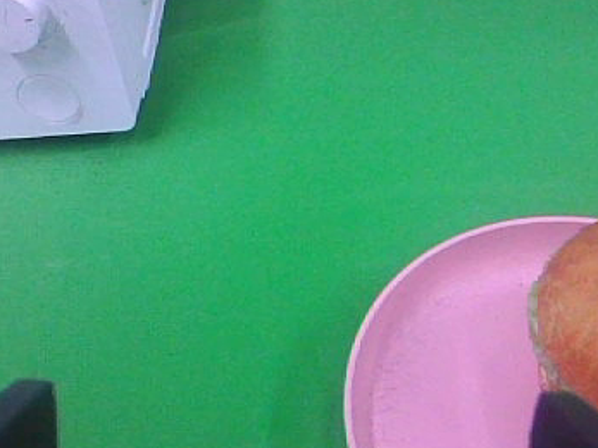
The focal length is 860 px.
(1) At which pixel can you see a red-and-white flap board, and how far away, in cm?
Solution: not found
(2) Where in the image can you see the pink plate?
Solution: (x=438, y=410)
